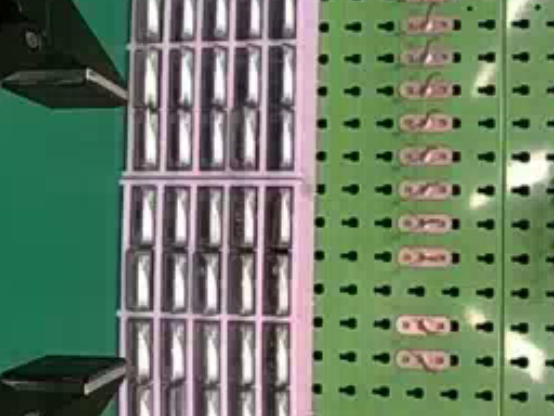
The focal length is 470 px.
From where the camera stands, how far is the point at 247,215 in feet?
1.829

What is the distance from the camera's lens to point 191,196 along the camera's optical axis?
0.577 metres

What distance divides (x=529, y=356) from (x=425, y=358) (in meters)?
0.148

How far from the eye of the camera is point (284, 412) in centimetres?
53.7

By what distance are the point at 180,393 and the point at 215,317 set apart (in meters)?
0.102

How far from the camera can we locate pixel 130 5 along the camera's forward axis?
617mm

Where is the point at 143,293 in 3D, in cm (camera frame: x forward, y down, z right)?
(57.4, 10.3, -15.7)

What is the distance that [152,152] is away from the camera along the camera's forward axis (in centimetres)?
59.1

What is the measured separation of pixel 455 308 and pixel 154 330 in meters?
0.410

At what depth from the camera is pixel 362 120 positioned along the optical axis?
697 mm

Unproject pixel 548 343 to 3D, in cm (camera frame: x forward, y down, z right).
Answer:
(61.5, 19.3, 38.6)

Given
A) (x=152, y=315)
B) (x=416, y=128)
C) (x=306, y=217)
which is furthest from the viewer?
(x=416, y=128)

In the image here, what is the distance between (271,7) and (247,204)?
243mm

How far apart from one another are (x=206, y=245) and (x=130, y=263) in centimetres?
9.3

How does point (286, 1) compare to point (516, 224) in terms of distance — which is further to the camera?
point (516, 224)

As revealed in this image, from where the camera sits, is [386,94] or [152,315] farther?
[386,94]

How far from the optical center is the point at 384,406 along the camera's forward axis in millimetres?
655

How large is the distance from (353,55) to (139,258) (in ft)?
1.396

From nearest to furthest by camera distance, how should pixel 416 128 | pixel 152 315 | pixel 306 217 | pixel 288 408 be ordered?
pixel 288 408 → pixel 152 315 → pixel 306 217 → pixel 416 128

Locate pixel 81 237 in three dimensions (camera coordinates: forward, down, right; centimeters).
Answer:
(52.1, 3.2, -20.5)

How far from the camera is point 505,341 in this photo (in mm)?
628

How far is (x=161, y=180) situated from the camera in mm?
587

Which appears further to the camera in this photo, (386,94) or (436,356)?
(386,94)
